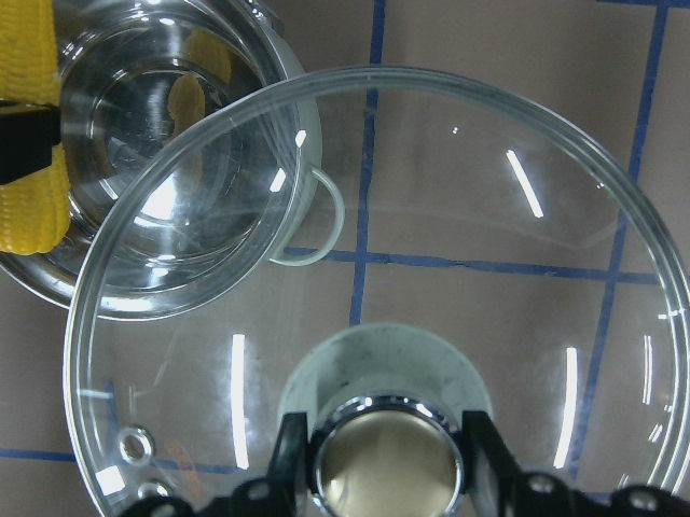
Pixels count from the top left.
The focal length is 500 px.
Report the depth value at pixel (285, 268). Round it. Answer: Roughly 46 cm.
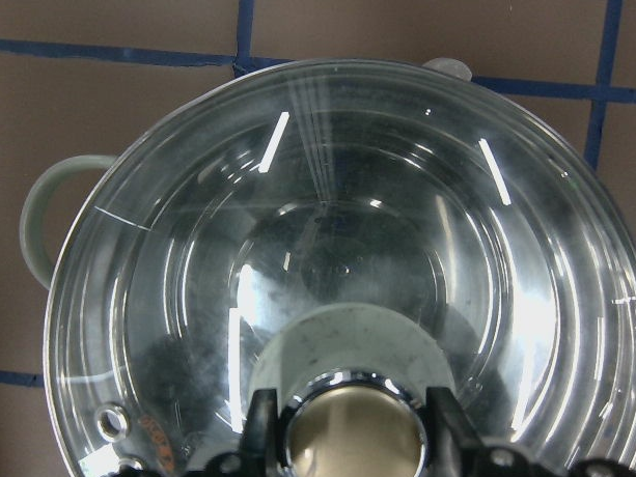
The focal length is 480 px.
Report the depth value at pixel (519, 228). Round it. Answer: Roughly 22 cm.
